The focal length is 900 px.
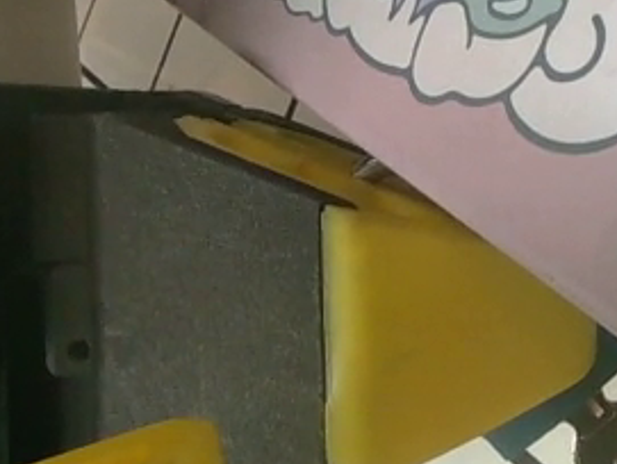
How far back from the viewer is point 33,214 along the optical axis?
130 mm

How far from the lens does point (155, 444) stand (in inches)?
3.43

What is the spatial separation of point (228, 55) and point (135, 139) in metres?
0.195

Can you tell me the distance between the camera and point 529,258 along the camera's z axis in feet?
0.279

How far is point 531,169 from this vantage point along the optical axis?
0.085m

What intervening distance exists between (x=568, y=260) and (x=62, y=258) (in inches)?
2.87

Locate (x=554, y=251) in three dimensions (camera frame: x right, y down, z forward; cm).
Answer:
(2.3, 0.2, 8.2)

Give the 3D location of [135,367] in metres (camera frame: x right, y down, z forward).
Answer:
(-0.022, 0.017, 0.122)

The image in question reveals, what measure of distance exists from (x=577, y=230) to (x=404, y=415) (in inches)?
1.54

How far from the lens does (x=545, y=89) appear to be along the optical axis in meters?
0.085

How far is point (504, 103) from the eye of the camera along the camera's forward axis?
0.277ft

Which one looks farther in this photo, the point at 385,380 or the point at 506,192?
the point at 385,380

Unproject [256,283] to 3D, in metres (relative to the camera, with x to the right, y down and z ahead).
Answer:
(-0.006, 0.006, 0.112)

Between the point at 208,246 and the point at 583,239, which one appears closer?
the point at 583,239

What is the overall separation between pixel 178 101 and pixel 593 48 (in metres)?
0.080

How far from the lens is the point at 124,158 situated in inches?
4.68

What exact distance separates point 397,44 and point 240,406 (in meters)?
0.048

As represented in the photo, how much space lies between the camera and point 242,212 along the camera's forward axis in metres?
0.112

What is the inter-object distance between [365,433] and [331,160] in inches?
1.58

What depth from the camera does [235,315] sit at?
114 mm
